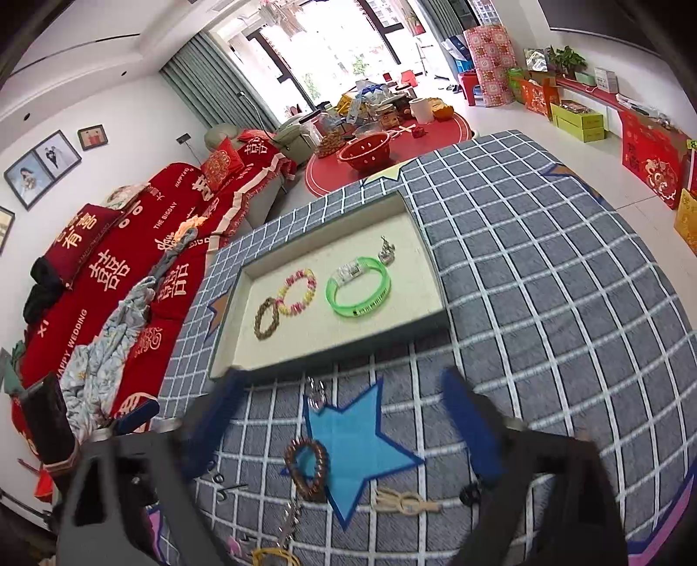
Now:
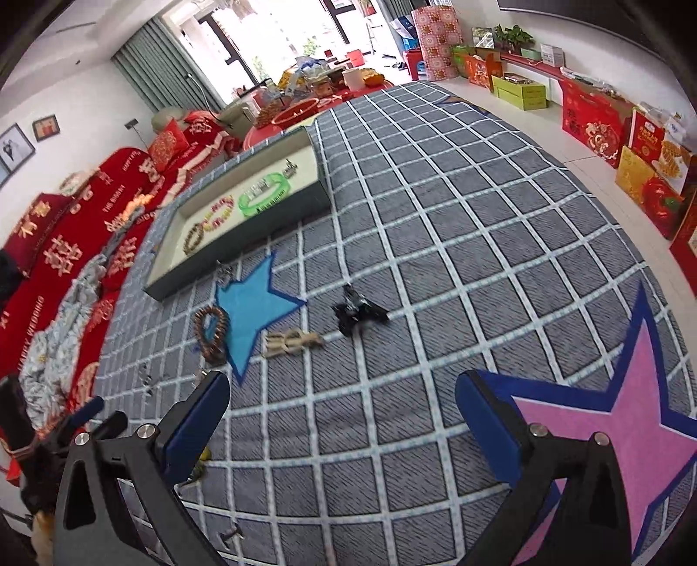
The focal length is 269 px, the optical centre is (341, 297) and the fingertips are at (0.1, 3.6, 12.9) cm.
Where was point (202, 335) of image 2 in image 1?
[295, 468]
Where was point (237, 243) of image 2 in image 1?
[331, 357]
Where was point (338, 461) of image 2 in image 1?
out of view
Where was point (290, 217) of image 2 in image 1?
[400, 337]
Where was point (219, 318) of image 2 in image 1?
[318, 456]
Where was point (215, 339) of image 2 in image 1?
[315, 483]
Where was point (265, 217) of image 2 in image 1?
[372, 339]
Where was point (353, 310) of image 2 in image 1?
[477, 493]
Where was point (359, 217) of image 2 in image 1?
[485, 359]
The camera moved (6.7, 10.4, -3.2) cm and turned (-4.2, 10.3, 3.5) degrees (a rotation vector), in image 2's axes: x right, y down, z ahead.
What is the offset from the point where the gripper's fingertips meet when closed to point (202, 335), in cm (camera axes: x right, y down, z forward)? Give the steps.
In image 1: (295, 468)
Lens distortion: too large to triangulate
Depth by eye ~ 23.3 cm
Right of the camera ~ -13.4 cm
Down from the camera ~ 3.7 cm
From the fingertips = (right, down, depth) - fingertips = (-13.4, 3.7, 23.3) - (0.1, 3.6, 12.9) = (-13.5, 0.1, 10.4) cm
Is that point where the fingertips would close? no
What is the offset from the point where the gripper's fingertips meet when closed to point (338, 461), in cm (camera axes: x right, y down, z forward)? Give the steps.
In image 1: out of view, so can't triangulate
Depth by eye ~ 14.3 cm
Right of the camera ~ -0.2 cm
Down from the camera ~ 10.1 cm
From the fingertips = (right, down, depth) - fingertips = (-0.2, 10.1, 14.3) - (0.1, 3.6, 12.9) = (-0.3, 6.5, 1.4) cm
Is that point where the fingertips would close? no
